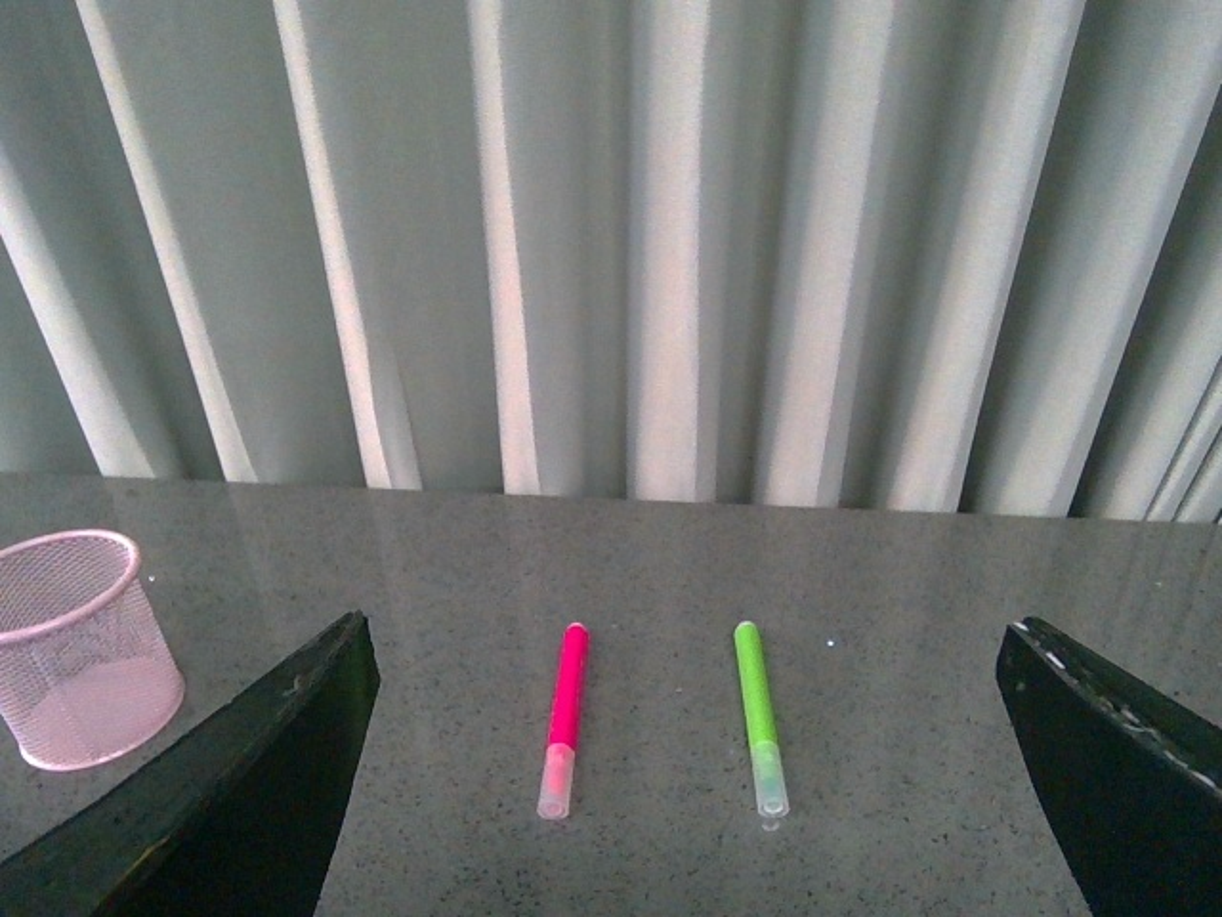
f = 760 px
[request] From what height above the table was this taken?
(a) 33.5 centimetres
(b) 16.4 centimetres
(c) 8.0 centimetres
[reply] a
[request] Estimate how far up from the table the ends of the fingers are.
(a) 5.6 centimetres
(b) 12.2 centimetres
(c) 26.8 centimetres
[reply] c
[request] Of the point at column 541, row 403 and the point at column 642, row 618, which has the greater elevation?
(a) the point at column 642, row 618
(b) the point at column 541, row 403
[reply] b
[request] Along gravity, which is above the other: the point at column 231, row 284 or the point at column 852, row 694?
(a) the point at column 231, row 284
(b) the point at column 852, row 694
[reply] a
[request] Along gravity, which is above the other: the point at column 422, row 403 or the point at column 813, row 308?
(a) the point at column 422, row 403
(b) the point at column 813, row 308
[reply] b
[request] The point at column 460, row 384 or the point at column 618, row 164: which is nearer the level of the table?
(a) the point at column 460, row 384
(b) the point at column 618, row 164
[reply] a
